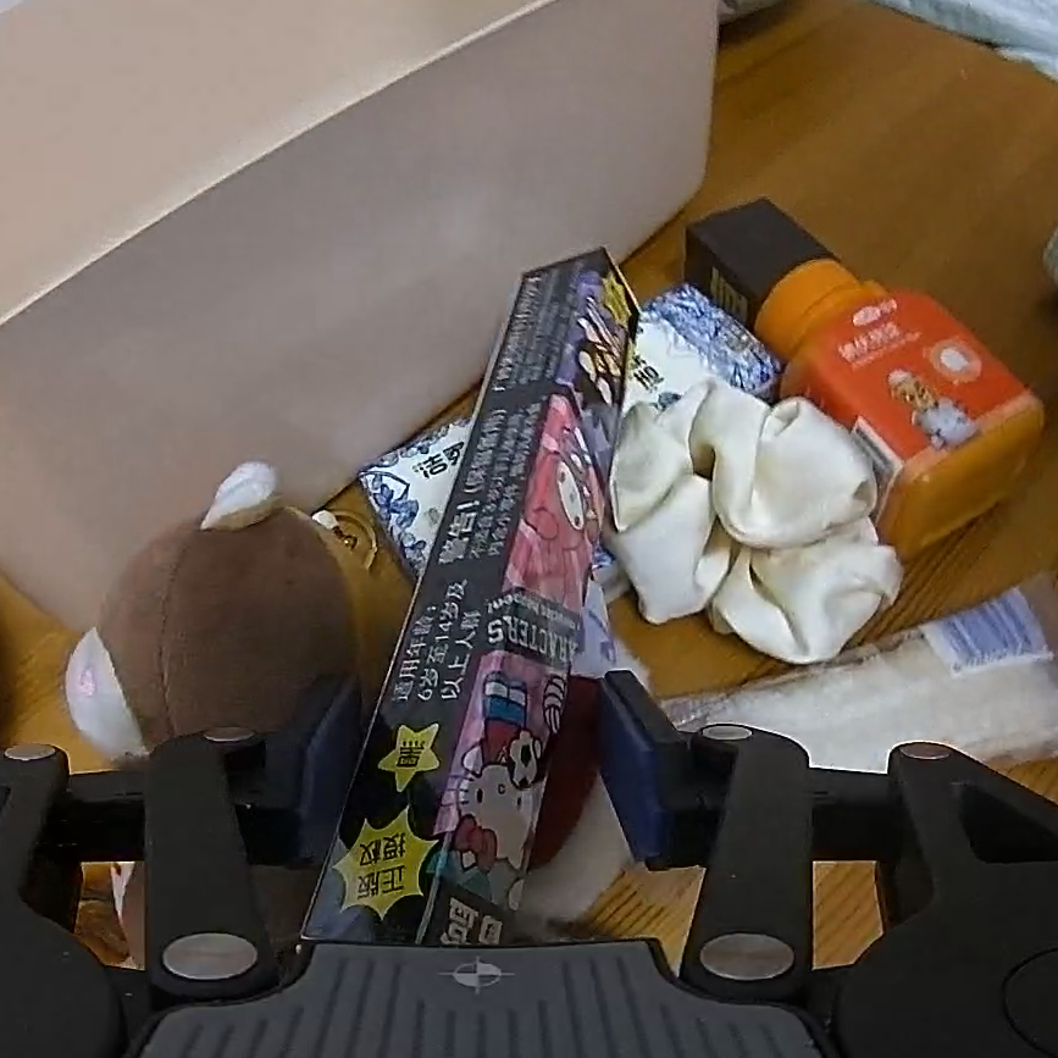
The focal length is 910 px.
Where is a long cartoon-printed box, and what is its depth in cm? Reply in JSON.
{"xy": [519, 504], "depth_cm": 15.3}
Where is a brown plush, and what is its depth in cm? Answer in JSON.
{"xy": [225, 615], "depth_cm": 16.3}
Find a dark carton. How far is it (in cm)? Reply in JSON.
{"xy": [752, 248], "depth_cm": 25.7}
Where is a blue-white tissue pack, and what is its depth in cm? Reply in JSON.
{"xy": [701, 342], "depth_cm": 24.9}
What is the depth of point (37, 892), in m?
0.070
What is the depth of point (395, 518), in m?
0.231
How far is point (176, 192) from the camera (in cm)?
35.7
